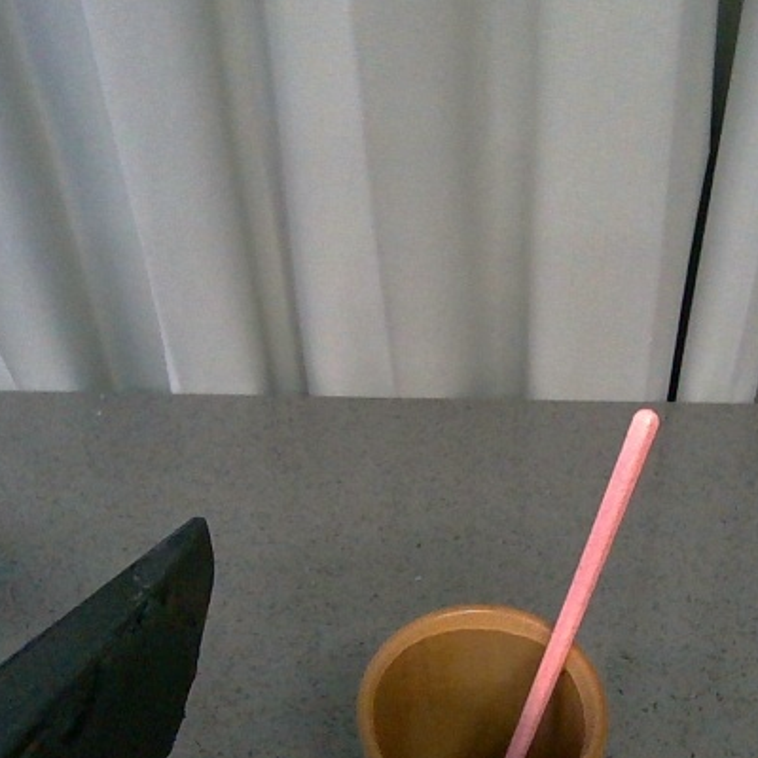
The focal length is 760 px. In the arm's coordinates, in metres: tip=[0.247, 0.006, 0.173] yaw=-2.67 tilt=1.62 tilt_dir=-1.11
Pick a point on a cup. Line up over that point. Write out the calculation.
Cup: at (448, 683)
Where the gripper would land: below the image
Offset right in the image ≈ -0.013 m
Offset up in the image ≈ 0.127 m
Image right, in the arm's axes = (cos(yaw), sin(yaw)) = (cos(-2.67), sin(-2.67)) = (-0.891, -0.454)
Image up, in the arm's axes = (-sin(yaw), cos(yaw)) = (0.454, -0.891)
Move = offset right × image right + offset up × image up = -0.013 × (-0.891, -0.454) + 0.127 × (0.454, -0.891) = (0.069, -0.107) m
New position = tip + move = (0.247, 0.006) + (0.069, -0.107) = (0.316, -0.101) m
Distance to move = √(0.069² + (-0.107)²) = 0.127 m
Lined up before moving (within 0.02 m)? 0.127 ≥ 0.02, so no
